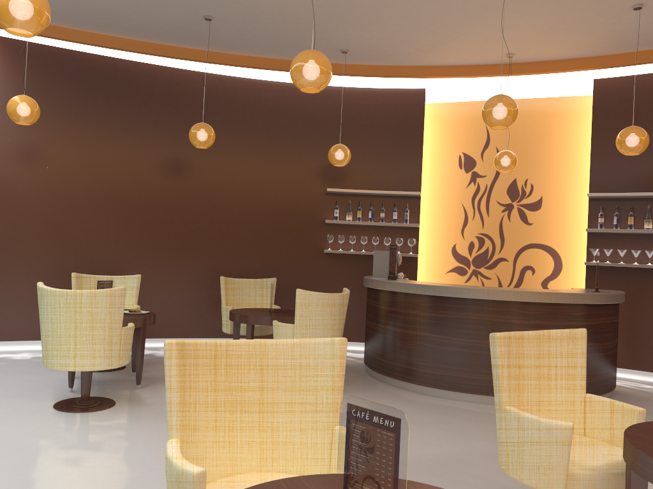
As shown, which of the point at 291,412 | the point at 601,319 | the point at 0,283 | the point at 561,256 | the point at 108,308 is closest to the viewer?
the point at 291,412

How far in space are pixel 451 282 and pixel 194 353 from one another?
6959 mm

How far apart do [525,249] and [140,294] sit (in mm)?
5494

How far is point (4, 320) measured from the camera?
6880 mm

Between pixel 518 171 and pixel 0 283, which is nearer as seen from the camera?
pixel 0 283

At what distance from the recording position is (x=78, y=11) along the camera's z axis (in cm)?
650

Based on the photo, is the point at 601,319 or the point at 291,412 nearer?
the point at 291,412

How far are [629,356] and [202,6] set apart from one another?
21.5 ft

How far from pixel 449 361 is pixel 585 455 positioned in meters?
2.81

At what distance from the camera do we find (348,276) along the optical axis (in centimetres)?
818

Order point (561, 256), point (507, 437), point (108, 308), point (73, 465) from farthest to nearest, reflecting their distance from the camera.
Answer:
point (561, 256) → point (108, 308) → point (73, 465) → point (507, 437)

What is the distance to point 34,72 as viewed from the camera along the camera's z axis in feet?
23.0

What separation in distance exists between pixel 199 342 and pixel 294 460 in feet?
2.03

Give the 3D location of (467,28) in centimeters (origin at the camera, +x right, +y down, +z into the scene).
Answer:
(160, -246, 644)

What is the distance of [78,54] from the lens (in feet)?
23.7

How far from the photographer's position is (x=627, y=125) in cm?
714

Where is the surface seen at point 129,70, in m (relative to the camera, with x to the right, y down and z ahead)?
(-2.61, -2.30, 7.50)

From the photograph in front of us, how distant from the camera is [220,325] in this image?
792 centimetres

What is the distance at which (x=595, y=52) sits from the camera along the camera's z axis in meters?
6.97

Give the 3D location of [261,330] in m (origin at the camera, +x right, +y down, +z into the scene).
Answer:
(-0.77, 1.02, 6.72)

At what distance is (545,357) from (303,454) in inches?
60.3

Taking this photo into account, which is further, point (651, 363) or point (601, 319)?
point (651, 363)

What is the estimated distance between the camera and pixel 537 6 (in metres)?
5.79
